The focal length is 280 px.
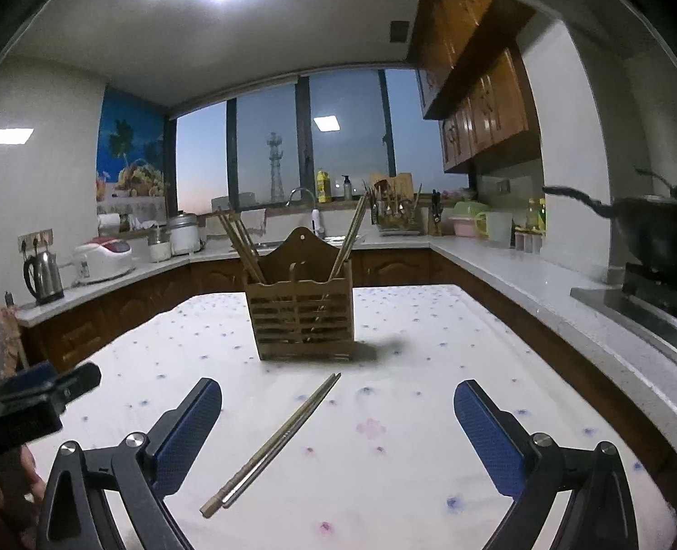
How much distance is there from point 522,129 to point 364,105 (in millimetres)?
1566

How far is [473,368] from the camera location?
318 millimetres

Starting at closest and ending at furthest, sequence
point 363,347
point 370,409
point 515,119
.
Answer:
point 370,409 < point 363,347 < point 515,119

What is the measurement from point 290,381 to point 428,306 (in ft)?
1.16

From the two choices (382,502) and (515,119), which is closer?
(382,502)

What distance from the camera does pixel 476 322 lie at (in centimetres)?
45.8

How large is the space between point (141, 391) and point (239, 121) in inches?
96.16

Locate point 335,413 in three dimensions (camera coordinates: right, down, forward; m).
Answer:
(-0.003, 0.143, 0.266)

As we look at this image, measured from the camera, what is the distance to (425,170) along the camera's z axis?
1.98m

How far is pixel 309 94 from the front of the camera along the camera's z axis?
199.7cm

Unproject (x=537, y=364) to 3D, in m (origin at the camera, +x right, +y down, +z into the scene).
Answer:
(0.265, 0.112, 0.287)

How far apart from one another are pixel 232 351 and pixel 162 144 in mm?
2599

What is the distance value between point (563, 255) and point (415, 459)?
0.83 meters

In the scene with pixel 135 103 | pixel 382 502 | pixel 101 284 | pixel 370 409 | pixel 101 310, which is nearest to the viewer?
pixel 382 502

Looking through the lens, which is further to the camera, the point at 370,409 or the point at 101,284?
the point at 101,284

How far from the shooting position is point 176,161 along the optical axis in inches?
86.47

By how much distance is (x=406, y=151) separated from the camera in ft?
6.49

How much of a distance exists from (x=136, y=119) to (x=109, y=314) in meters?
1.81

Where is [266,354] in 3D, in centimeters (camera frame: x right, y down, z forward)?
(-10.8, 11.7, 39.5)

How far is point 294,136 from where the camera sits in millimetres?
2079

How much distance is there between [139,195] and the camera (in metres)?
1.82

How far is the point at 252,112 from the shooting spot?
207.7 cm
